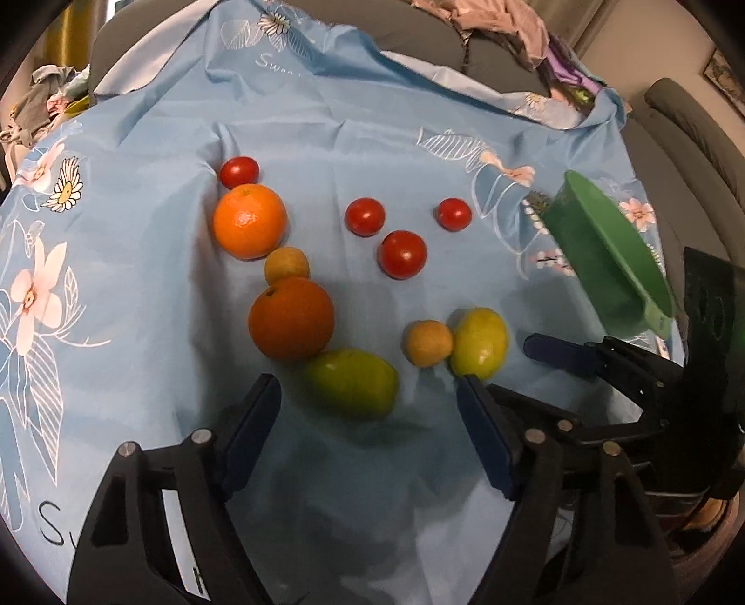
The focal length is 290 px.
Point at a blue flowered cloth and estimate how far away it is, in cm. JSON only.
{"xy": [241, 87], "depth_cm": 24.9}
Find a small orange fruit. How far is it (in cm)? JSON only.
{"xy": [249, 219], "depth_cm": 14.0}
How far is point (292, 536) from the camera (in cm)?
7.3
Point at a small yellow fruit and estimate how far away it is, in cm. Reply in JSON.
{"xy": [428, 343], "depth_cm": 14.8}
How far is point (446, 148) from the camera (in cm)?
27.0
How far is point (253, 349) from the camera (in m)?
0.136
